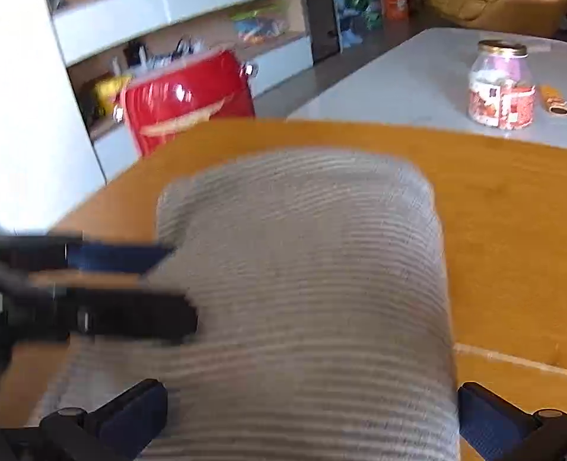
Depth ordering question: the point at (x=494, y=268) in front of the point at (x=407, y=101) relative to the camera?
yes

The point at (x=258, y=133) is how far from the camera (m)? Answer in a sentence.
The image puts the point at (x=258, y=133) at a depth of 0.493 m.

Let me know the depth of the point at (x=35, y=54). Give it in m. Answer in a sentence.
Seen from the camera, the point at (x=35, y=54) lies at a depth of 1.336 m.

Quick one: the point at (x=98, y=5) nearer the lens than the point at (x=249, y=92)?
no

